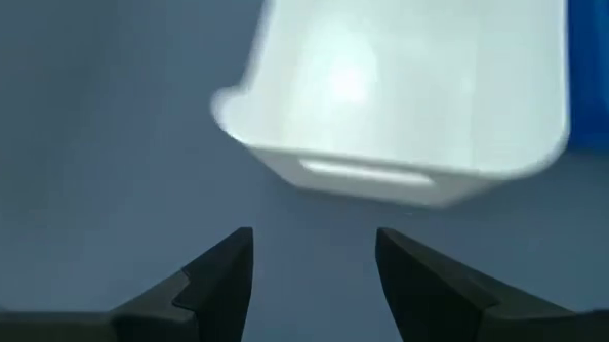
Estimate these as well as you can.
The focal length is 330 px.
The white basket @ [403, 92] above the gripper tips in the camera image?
Yes.

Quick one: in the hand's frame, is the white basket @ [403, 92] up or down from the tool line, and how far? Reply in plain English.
Move 0.039 m up.

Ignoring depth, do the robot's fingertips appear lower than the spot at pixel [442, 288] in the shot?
No.

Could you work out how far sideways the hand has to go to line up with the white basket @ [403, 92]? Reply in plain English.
Roughly 0.071 m to the right.

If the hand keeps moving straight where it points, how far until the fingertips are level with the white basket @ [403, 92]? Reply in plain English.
Estimated 0.138 m.

